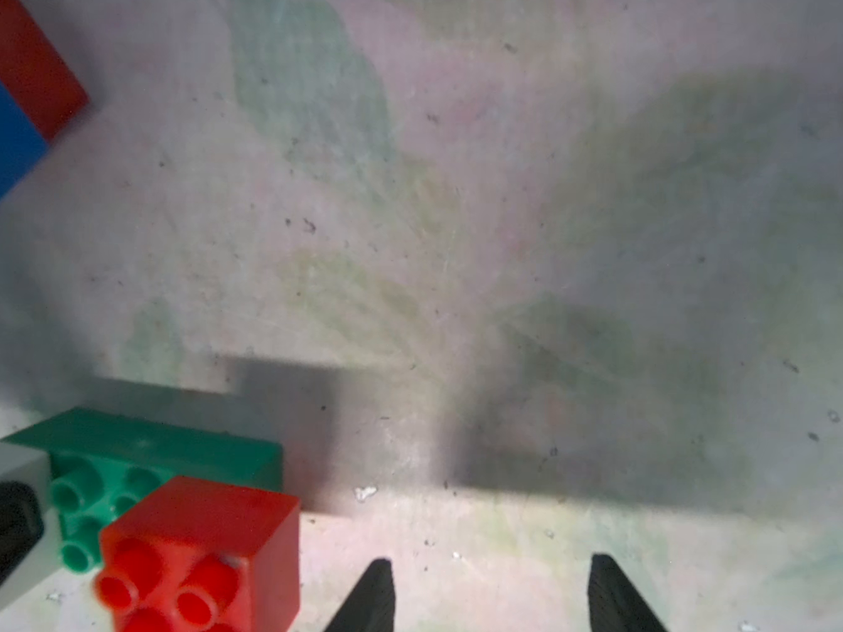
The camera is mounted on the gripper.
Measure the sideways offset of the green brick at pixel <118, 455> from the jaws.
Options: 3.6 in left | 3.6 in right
3.6 in left
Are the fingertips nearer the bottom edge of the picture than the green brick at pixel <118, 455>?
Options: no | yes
yes
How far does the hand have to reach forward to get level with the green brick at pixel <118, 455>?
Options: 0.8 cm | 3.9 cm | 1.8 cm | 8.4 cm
1.8 cm
